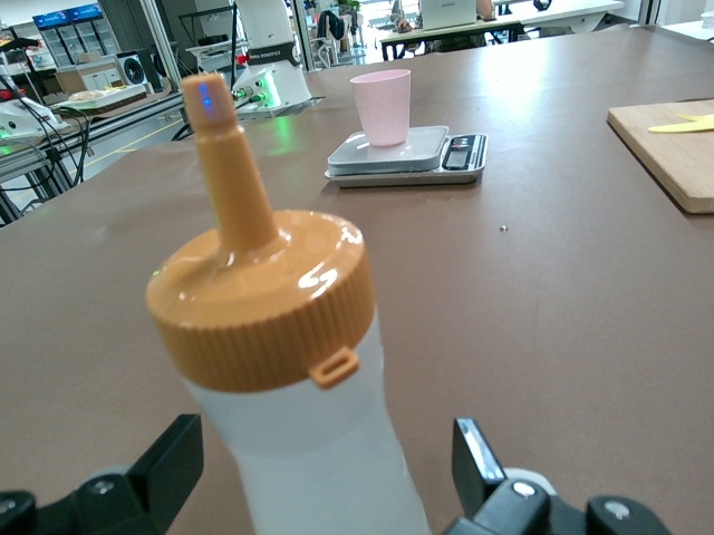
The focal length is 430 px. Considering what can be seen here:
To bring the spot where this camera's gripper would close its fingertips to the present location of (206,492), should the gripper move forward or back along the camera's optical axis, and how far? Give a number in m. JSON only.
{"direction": "forward", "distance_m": 0.062}

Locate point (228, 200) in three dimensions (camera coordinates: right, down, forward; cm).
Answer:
(-2.8, -1.5, 9.2)

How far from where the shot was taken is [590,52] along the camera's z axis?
3.786 ft

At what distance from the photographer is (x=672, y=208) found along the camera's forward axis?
39.9 cm

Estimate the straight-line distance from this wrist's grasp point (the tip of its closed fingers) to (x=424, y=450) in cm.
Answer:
8.6

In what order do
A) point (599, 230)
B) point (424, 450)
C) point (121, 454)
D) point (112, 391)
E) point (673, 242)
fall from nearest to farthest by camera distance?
point (424, 450) < point (121, 454) < point (112, 391) < point (673, 242) < point (599, 230)

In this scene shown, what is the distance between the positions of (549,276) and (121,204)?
1.992 feet

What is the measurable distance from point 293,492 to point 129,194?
695mm

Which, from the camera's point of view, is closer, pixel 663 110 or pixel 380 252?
pixel 380 252

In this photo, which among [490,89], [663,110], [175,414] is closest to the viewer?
[175,414]

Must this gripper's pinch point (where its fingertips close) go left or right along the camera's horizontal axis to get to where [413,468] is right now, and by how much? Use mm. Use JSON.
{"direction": "right", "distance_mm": 38}

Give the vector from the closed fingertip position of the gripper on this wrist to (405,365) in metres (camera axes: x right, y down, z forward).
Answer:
(0.041, 0.003, 0.118)

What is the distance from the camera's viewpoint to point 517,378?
10.18 inches

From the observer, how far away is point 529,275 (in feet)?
1.13

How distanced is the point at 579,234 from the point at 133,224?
20.94 inches

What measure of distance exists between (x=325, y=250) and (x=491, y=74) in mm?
1152

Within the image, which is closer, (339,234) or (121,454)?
(339,234)

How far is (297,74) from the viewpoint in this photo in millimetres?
1083

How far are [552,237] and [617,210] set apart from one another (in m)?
0.08

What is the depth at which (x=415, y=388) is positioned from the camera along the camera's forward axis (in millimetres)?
264

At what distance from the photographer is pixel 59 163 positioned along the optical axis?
140.2 cm

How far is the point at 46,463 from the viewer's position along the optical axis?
0.26 metres

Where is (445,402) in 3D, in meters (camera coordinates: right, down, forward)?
(0.050, 0.078, 0.251)

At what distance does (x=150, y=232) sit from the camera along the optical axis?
539 mm

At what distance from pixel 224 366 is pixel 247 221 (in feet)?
0.10

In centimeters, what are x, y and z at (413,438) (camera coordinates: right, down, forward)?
(2.9, 9.2, 23.4)

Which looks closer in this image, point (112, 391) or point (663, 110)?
point (112, 391)
